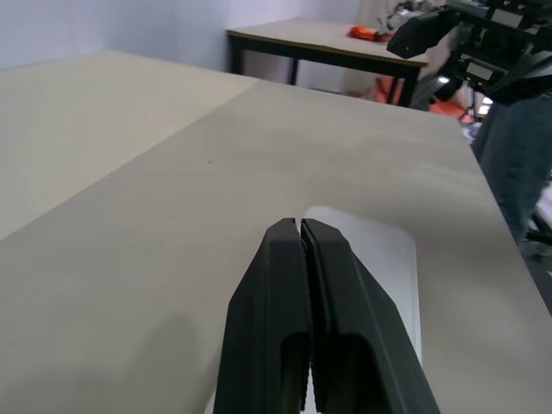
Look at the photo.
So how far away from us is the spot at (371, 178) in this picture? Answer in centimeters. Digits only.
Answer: 38.7
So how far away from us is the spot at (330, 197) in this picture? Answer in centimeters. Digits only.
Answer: 34.2
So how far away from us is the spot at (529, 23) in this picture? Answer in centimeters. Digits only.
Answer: 23.0
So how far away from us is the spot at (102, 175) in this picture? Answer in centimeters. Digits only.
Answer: 32.7
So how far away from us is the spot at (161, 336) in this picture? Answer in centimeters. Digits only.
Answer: 18.5
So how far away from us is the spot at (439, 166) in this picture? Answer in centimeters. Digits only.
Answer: 44.2
